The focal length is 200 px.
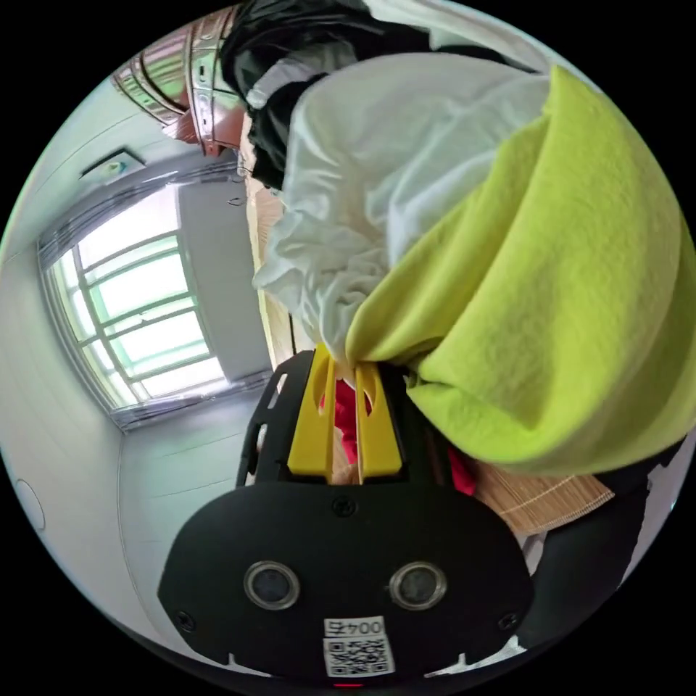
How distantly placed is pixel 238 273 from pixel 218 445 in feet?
6.913

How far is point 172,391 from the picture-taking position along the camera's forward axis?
229.5 cm

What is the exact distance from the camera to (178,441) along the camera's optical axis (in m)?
2.039

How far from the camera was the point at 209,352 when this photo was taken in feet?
7.517

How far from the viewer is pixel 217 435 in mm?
2230

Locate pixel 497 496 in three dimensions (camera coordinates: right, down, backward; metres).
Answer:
(0.174, 0.167, -0.167)

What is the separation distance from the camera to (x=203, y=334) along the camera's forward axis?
210.5 centimetres

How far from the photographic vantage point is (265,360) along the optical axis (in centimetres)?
272.0

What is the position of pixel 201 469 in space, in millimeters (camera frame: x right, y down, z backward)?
(-1834, 1396, -1845)

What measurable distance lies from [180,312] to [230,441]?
1.681 meters

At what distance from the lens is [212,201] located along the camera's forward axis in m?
1.366

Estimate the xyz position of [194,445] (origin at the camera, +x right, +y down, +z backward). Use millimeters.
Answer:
(-2068, 1192, -2054)

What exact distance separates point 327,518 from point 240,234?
237.7 cm

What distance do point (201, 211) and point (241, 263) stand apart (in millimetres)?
721

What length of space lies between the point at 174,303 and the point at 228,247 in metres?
0.896

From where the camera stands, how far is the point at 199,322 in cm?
200.2

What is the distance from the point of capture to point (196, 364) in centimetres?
232.9

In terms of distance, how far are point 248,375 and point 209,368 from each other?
575mm
